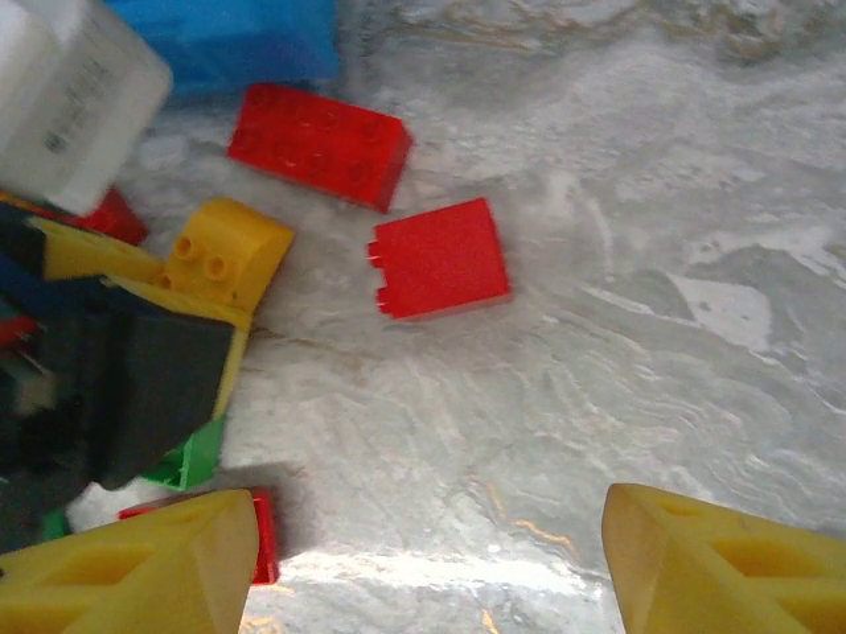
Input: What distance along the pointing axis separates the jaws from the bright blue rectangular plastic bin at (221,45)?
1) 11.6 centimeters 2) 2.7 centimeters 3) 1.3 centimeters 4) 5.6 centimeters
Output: 1) 11.6 centimeters
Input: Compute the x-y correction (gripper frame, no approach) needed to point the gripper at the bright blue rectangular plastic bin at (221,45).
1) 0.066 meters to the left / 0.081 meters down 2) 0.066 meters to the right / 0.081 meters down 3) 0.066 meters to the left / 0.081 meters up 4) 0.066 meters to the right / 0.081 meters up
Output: 3) 0.066 meters to the left / 0.081 meters up
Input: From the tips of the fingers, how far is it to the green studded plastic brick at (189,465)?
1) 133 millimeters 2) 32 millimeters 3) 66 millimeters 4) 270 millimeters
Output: 1) 133 millimeters
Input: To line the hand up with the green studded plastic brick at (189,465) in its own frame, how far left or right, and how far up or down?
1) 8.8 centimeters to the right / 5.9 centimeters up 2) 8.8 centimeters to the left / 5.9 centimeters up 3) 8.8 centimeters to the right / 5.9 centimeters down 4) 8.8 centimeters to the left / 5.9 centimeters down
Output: 4) 8.8 centimeters to the left / 5.9 centimeters down
